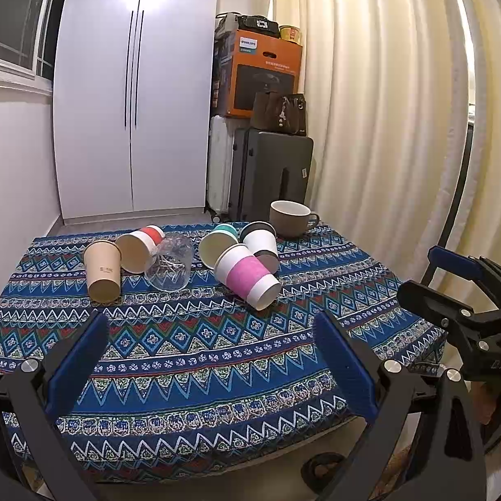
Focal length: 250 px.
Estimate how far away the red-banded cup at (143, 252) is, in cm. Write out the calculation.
Actual size ≈ 6.9 cm
Opposite edges: (135, 230), (149, 268)
Size in the image = √((149 − 135)² + (268 − 230)²) = 40 px
Depth = focal length × actual size ÷ size in the image = 250 × 6.9 ÷ 40 = 43.1 cm
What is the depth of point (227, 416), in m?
0.220
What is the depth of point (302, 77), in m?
1.188
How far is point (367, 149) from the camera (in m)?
0.931
